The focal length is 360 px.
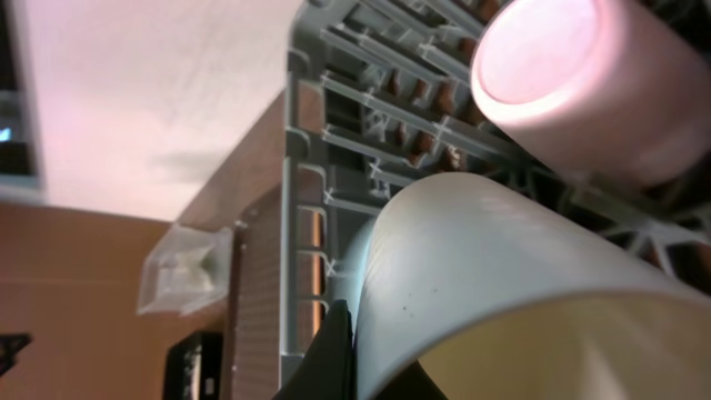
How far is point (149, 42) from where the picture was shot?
526 mm

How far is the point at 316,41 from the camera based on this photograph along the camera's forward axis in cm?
37.1

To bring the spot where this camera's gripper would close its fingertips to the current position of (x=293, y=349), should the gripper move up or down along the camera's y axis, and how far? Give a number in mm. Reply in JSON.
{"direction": "down", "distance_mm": 74}

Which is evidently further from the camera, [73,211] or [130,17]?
[73,211]

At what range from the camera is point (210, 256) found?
75.0 cm

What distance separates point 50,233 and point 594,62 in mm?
1337

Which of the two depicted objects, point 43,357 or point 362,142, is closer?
point 362,142

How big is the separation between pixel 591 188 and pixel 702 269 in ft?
0.285

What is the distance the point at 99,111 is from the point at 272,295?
498 millimetres

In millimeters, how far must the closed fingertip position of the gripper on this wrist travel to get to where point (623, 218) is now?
127

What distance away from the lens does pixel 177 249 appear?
754 millimetres

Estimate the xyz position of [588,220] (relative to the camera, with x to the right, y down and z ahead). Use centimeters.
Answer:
(12.5, 1.2, 19.0)

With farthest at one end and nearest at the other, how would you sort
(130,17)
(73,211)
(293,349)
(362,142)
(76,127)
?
1. (73,211)
2. (76,127)
3. (130,17)
4. (362,142)
5. (293,349)

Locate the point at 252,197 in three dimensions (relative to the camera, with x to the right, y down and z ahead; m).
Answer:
(-0.180, -0.002, 0.654)

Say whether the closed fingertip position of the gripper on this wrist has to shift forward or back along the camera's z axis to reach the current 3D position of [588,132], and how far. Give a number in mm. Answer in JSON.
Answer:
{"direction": "forward", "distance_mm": 35}

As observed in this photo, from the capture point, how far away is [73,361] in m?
0.976

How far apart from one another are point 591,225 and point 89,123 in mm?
840

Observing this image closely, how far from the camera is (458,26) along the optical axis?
0.836 ft

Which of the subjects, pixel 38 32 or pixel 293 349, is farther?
pixel 38 32

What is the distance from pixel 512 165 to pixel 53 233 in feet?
4.193

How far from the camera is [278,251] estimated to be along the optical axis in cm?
52.1

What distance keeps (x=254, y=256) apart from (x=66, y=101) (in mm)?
448

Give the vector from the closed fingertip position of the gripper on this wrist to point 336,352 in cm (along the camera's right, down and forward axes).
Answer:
(-0.3, -0.6, -2.7)

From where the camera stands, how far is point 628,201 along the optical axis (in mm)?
137

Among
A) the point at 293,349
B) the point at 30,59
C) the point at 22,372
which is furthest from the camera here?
the point at 22,372

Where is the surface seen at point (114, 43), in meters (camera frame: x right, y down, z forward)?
(-0.348, -0.227, 0.524)

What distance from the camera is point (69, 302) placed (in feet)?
3.320
